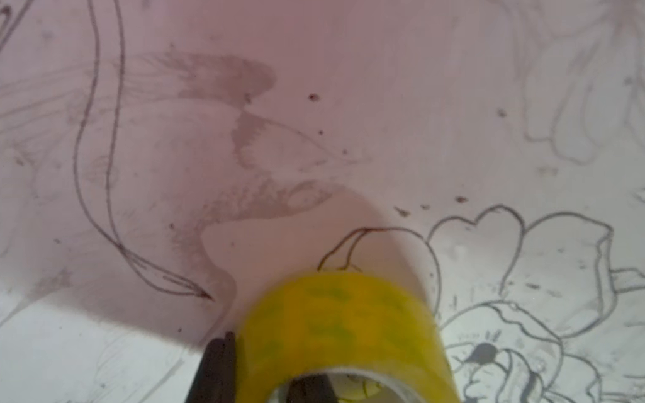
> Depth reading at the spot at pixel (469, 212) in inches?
3.7 in
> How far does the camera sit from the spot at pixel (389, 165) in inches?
3.4 in
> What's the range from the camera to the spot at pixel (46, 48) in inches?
2.5 in
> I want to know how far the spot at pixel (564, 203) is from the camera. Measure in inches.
3.8 in
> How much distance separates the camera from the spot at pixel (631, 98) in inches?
3.4 in
